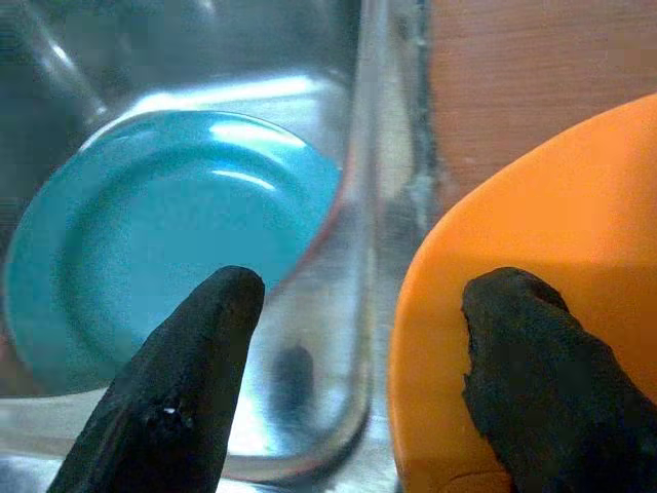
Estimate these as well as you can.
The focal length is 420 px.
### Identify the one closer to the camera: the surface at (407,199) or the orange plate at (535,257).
The orange plate at (535,257).

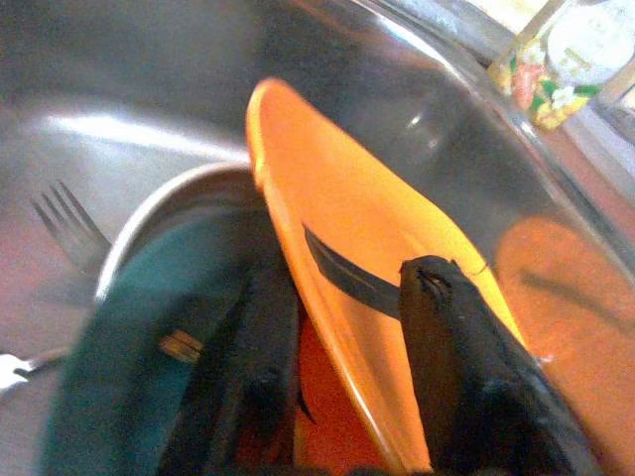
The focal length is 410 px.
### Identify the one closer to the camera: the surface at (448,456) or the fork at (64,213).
The surface at (448,456).

